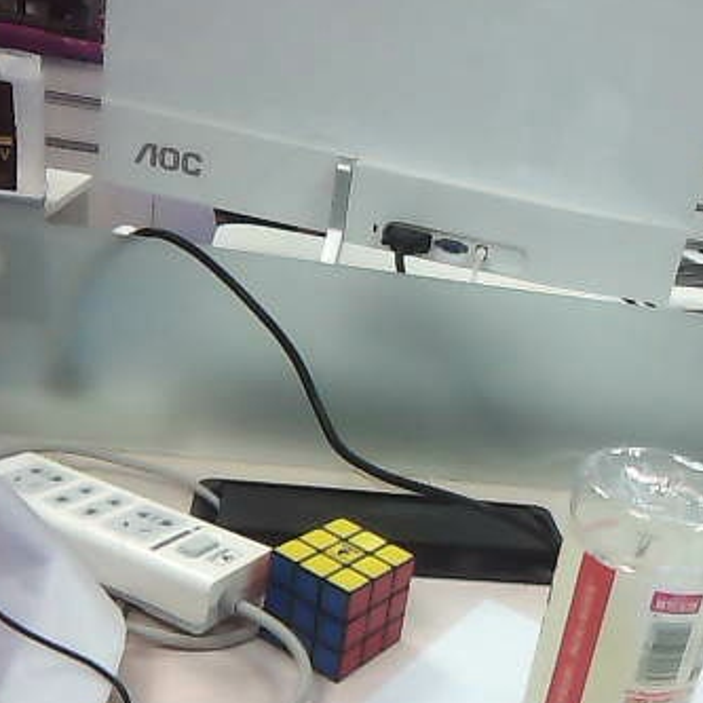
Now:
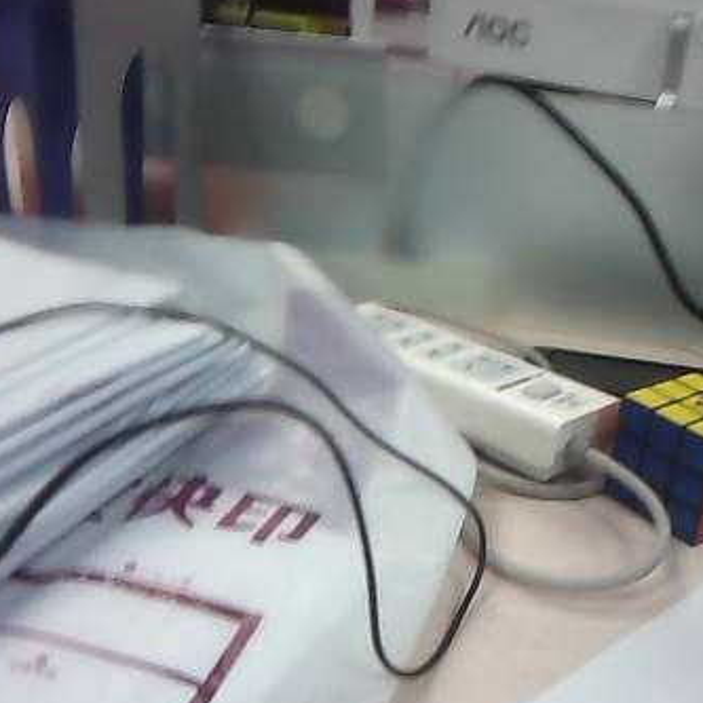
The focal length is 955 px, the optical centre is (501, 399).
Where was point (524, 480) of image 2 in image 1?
[180, 634]
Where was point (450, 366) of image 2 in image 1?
[107, 524]
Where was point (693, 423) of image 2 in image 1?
[333, 573]
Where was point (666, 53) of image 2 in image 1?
[333, 189]
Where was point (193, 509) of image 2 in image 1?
out of view
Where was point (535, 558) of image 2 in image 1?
out of view
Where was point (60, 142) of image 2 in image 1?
out of view
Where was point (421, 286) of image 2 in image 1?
[89, 421]
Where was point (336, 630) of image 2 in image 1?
out of view
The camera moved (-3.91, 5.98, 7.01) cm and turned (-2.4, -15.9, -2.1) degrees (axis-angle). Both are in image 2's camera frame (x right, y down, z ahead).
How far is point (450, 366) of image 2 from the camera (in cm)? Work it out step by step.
Same point in image 1: (107, 524)
Lens distortion: small
Corrected for the turn = (107, 524) rotated by (2.4, 15.9, 2.1) degrees = (390, 467)
Disparity in y = 467 − 366 = 101 px
Pixels from centre = 467 − 399 = 68 px
Depth = (focal length × move down − pixels from centre × move ahead) ÷ disparity = (955 × 5.98 − 68 × 7.01) ÷ 101 = (5710.9 − 476.68) ÷ 101 = 5234.22 ÷ 101 = 51.8 cm
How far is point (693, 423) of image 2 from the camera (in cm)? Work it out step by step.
Same point in image 1: (333, 573)
Lens distortion: small
Corrected for the turn = (333, 573) rotated by (2.4, 15.9, 2.1) degrees = (595, 529)
Disparity in y = 529 − 423 = 106 px
Pixels from centre = 529 − 399 = 130 px
Depth = (focal length × move down − pixels from centre × move ahead) ÷ disparity = (955 × 5.98 − 130 × 7.01) ÷ 106 = (5710.9 − 911.3) ÷ 106 = 4799.6 ÷ 106 = 45.3 cm
